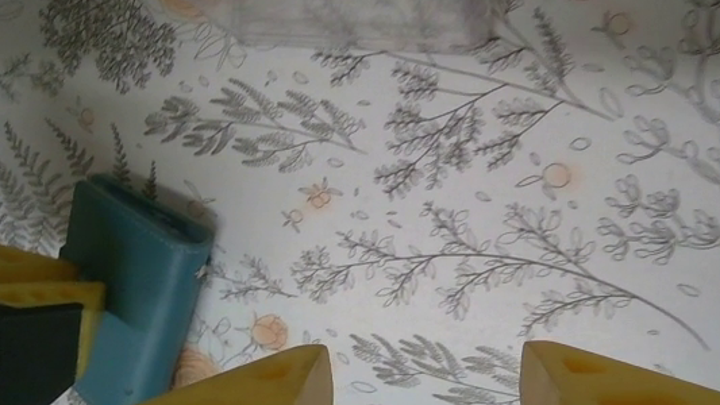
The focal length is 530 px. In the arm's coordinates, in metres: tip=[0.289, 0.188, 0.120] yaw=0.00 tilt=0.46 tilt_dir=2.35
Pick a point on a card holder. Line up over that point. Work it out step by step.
Card holder: at (129, 243)
Going straight down, the gripper lands at: (518, 228)
Offset right in the picture ≈ -0.165 m
Offset up in the picture ≈ -0.012 m
Picture right, in the arm's axes = (cos(yaw), sin(yaw)) = (cos(0.00), sin(0.00)) = (1.000, 0.000)
Picture up, in the arm's axes = (-sin(yaw), cos(yaw)) = (0.000, 1.000)
Move = offset right × picture right + offset up × picture up = -0.165 × (1.000, 0.000) + (-0.012) × (0.000, 1.000) = (-0.165, -0.012) m
Goal = tip + move = (0.289, 0.188) + (-0.165, -0.012) = (0.124, 0.176) m
Length of the move = √((-0.165)² + (-0.012)²) = 0.165 m
Lined up before moving (within 0.02 m)? 0.165 ≥ 0.02, so no
